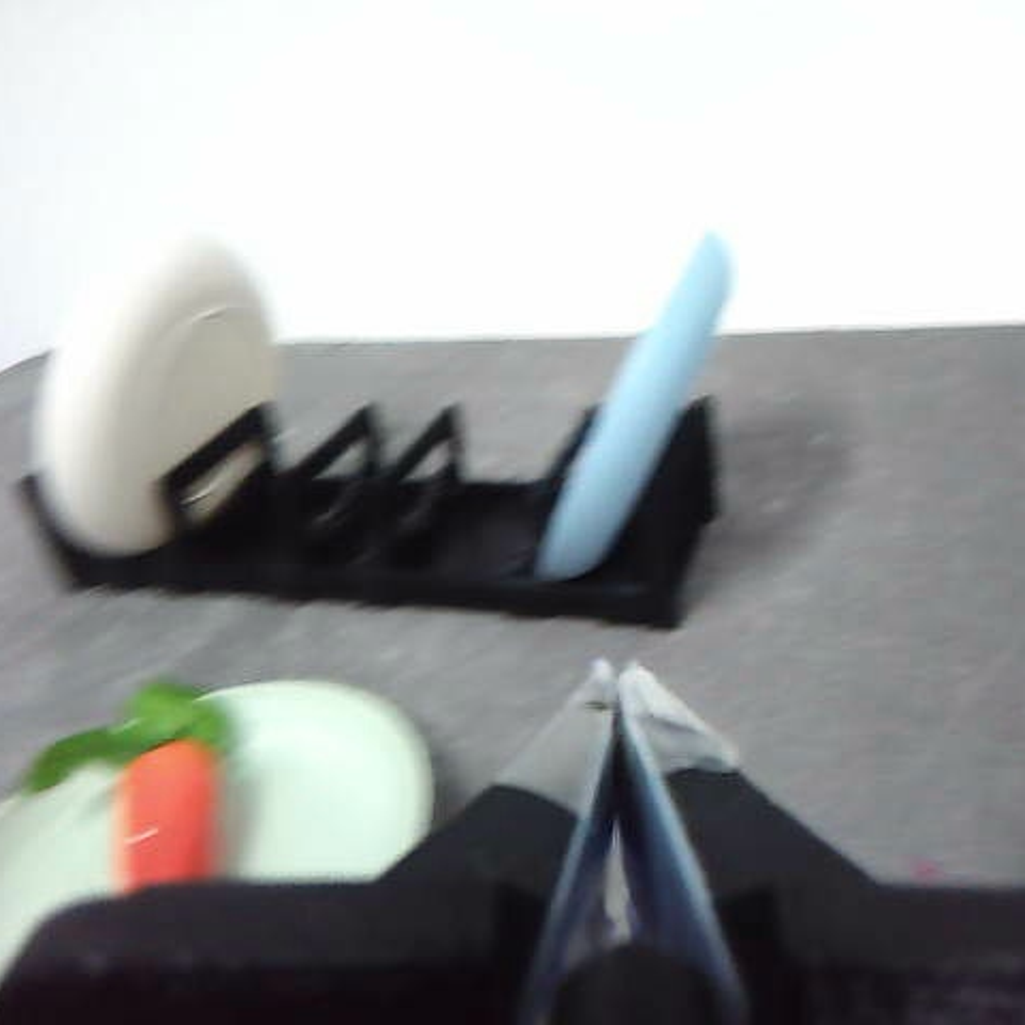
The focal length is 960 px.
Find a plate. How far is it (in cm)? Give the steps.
Position in the image: (163, 357)
Endpoints: (54, 511), (241, 267)
Span in the image = √((241 − 54)² + (511 − 267)²) = 307 px
True span ≈ 17.0 cm
Distance from the camera = focal length × true span ÷ span in the image = 960 × 17.0 ÷ 307 = 53.2 cm
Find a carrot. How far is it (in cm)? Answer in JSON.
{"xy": [167, 784], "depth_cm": 39.7}
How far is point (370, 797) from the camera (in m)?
0.419
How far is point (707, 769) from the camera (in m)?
0.101
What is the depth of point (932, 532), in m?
0.538
